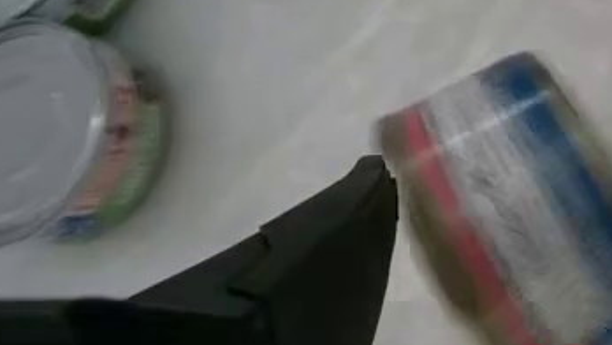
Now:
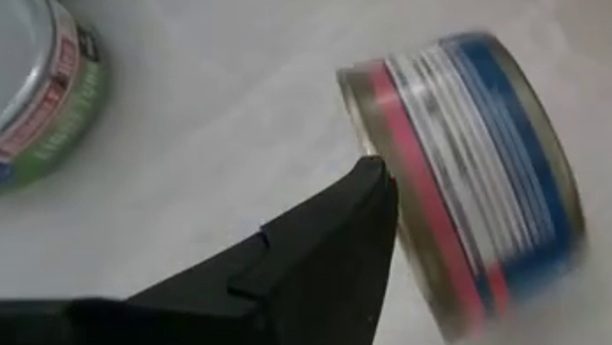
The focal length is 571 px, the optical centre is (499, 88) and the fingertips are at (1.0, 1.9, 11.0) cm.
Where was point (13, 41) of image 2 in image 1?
[72, 96]
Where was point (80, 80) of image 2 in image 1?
[140, 123]
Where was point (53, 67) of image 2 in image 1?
[111, 120]
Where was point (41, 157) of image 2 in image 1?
[122, 202]
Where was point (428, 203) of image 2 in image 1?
[477, 267]
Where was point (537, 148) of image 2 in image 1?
[599, 198]
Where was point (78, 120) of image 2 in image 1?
[148, 162]
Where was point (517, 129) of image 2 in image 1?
[572, 178]
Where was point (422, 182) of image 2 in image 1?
[469, 247]
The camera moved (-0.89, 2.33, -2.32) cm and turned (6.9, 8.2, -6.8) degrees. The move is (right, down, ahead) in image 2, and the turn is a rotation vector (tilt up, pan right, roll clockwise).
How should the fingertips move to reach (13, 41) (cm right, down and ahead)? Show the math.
Match in image 1: (72, 96)
Lens distortion: small
Without the rotation = (72, 96) rotated by (-6.9, -8.2, 6.8) degrees = (-76, 108)
Shift in x = -76 − 13 = -89 px
Pixels from centre = -76 − 499 = -575 px
Depth = (focal length × move right − pixels from centre × move ahead) ÷ shift = (571 × (-0.89) − (-575) × (-2.32)) ÷ (-89) = (-508.19 − 1334) ÷ (-89) = -1842.19 ÷ (-89) = 20.7 cm
Right of the camera ≈ -17.9 cm
Down from the camera ≈ -1.7 cm
From the fingertips = (right, down, depth) − fingertips = (-17.9, -1.7, 20.7) − (1.0, 1.9, 11.0) = (-18.9, -3.6, 9.7) cm
Would the fingertips close on that exact spot? no
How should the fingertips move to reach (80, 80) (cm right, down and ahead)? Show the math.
Match in image 1: (140, 123)
Lens distortion: small
Without the rotation = (140, 123) rotated by (-6.9, -8.2, 6.8) degrees = (3, 147)
Shift in x = 3 − 80 = -77 px
Pixels from centre = 3 − 499 = -496 px
Depth = (focal length × move right − pixels from centre × move ahead) ÷ shift = (571 × (-0.89) − (-496) × (-2.32)) ÷ (-77) = (-508.19 − 1150.72) ÷ (-77) = -1658.91 ÷ (-77) = 21.5 cm
Right of the camera ≈ -16.0 cm
Down from the camera ≈ -0.3 cm
From the fingertips = (right, down, depth) − fingertips = (-16.0, -0.3, 21.5) − (1.0, 1.9, 11.0) = (-17.0, -2.2, 10.5) cm
Would the fingertips close on that exact spot? no
